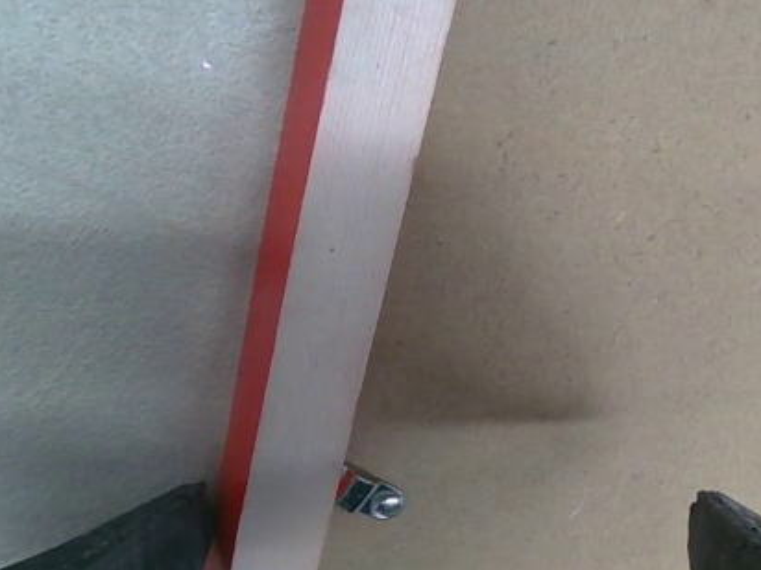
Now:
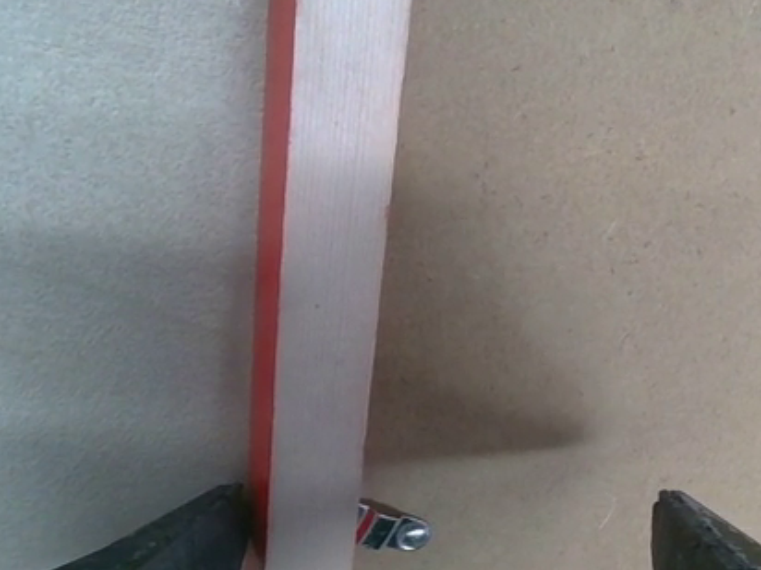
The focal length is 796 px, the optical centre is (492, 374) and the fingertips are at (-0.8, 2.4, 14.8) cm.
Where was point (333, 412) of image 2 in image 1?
[332, 360]
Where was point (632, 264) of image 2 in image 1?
[635, 256]
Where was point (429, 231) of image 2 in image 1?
[446, 193]
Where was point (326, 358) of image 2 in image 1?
[332, 305]
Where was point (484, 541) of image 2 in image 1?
[456, 518]
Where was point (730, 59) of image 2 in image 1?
[753, 66]
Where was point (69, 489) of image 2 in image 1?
[25, 481]
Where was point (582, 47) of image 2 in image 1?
[617, 31]
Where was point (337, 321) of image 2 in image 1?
[349, 268]
